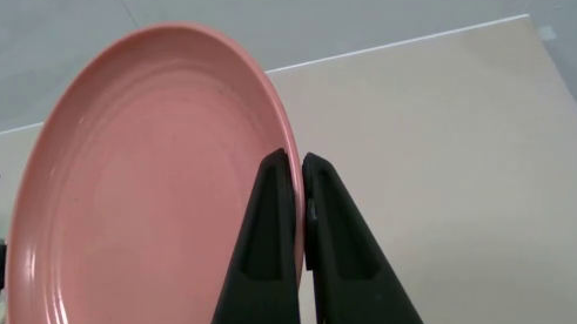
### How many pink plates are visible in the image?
One pink plate.

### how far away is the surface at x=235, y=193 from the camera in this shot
approx. 13.7 cm

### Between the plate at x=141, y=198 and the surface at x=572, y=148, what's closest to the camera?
the plate at x=141, y=198

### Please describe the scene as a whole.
A pink, rounded plate is tilted upright on the left, with its rim between two black gripper fingers. Behind it lies a plain, light beige surface with a straight edge. Beyond that edge, a grey area is visible along the top of the view.

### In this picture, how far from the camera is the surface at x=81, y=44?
approx. 76.0 cm

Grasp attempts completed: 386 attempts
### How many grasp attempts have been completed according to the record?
386 attempts.

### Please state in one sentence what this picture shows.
The picture shows a pink plate held on edge between two black gripper fingers above a pale surface.

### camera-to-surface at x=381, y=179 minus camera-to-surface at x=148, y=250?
approx. 24.3 cm

